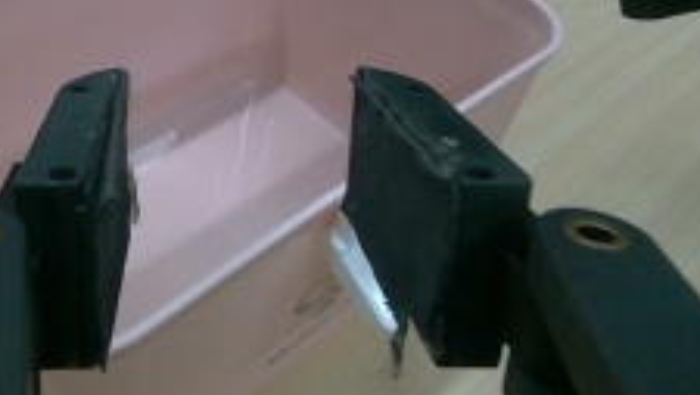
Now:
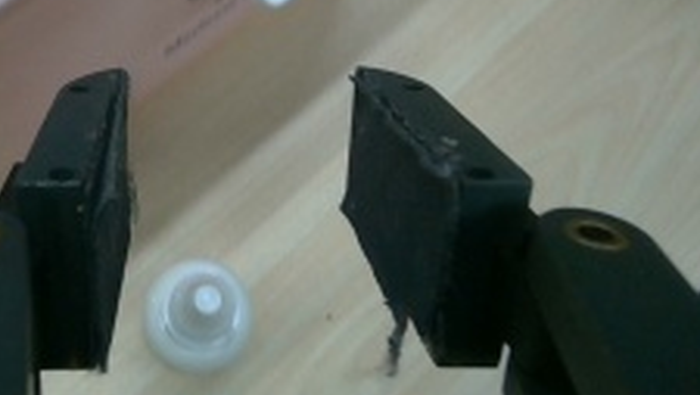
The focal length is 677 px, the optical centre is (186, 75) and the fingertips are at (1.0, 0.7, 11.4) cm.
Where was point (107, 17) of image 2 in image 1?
[229, 330]
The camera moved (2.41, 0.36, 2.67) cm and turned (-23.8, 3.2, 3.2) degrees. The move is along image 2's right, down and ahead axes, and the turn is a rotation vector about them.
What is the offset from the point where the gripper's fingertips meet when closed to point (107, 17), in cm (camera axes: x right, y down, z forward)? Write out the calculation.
Same point in image 1: (229, 330)
Lens distortion: small
Without the rotation = (229, 330) rotated by (23.8, -3.2, -3.2) degrees = (195, 36)
Disparity in x = 195 - 107 = 88 px
Pixels from centre = 195 - 186 = 9 px
Depth = (focal length * move right - pixels from centre * move ahead) / disparity = (677 * 2.41 - 9 * 2.67) / 88 = (1631.57 - 24.03) / 88 = 1607.54 / 88 = 18.3 cm
Right of the camera = (x - centre x) * depth / focal length = (107 - 186) * 18.3 / 677 = -2.1 cm
Down from the camera = (y - centre y) * depth / focal length = (17 - 75) * 18.3 / 677 = -1.6 cm
Offset = (right, down, depth) - fingertips = (-2.1, -1.6, 18.3) - (1.0, 0.7, 11.4) = (-3.1, -2.3, 6.9) cm
Between the fingers? no
